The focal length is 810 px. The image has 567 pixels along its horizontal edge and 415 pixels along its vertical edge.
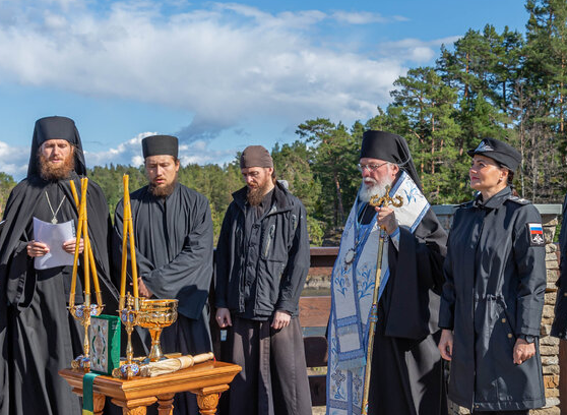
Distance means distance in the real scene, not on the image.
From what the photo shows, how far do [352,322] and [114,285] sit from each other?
6.39ft

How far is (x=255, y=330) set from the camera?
6.25 meters

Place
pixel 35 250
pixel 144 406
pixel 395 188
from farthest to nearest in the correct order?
pixel 35 250, pixel 395 188, pixel 144 406

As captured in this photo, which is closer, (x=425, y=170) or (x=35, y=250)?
(x=35, y=250)

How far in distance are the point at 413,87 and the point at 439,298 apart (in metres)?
34.9

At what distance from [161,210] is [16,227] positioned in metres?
1.01

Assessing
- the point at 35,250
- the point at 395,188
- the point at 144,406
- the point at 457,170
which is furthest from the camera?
the point at 457,170

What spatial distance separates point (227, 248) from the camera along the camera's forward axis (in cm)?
633

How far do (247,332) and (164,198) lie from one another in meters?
1.19

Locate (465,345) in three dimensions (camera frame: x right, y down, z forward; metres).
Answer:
(1.01, 0.76, 4.44)

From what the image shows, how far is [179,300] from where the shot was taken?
6.10 m

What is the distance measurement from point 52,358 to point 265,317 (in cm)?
154

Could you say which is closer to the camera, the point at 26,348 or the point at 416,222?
the point at 416,222

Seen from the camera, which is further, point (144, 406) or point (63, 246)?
point (63, 246)

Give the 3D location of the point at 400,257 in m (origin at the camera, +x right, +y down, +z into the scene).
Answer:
(0.72, 0.30, 4.90)

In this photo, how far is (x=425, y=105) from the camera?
38.4 metres

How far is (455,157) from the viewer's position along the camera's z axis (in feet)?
125

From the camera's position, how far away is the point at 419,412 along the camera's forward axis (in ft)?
16.4

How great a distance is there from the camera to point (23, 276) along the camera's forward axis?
19.7 feet

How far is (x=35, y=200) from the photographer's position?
239 inches

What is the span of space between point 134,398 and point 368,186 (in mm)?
1922

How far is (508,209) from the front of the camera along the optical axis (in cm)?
446

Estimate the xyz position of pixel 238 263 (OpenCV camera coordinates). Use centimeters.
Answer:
(-33, 42, 620)
